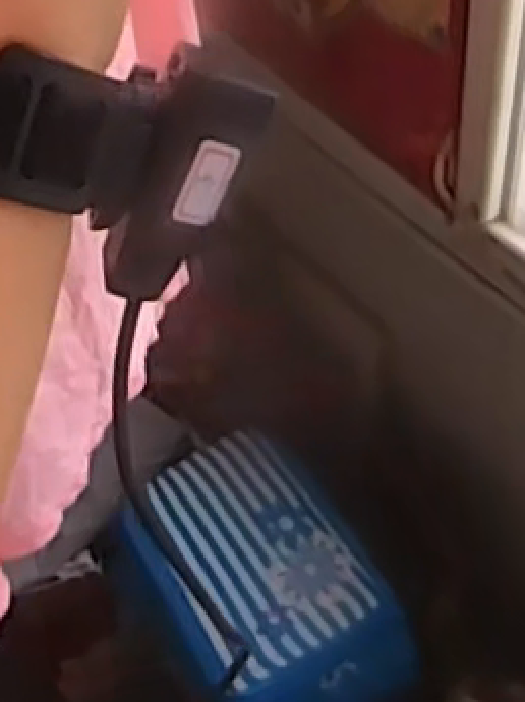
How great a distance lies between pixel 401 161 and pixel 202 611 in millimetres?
523

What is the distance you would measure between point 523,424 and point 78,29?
3.409 feet

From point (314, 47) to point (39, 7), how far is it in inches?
33.10

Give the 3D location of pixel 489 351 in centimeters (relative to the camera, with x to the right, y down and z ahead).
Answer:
(25.3, 0.0, 125.4)

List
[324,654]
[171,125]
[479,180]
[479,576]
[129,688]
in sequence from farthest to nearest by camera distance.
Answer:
[129,688] > [479,576] > [324,654] > [479,180] > [171,125]

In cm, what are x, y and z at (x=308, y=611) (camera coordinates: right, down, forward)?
(4.9, 27.6, 120.0)

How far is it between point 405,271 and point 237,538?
0.36 metres

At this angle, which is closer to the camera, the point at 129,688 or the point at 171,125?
the point at 171,125

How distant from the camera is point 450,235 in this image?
3.488 feet

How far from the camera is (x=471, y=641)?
1398mm

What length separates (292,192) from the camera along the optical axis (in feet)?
4.51

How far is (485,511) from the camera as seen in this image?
53.35 inches

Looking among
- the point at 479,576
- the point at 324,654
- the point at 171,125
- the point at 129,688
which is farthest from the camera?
the point at 129,688

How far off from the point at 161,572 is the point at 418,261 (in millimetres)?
454

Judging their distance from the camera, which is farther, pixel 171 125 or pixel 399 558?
pixel 399 558

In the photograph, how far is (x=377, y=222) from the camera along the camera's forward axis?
1.35 m

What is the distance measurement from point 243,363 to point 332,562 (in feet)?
1.12

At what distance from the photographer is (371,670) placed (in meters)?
1.21

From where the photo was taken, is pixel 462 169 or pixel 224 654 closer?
pixel 462 169

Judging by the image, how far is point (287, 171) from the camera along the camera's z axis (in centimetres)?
136.5

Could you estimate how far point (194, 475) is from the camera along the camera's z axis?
4.383 feet

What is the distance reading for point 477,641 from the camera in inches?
54.73

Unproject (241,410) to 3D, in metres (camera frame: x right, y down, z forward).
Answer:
(-0.026, 0.077, 1.486)
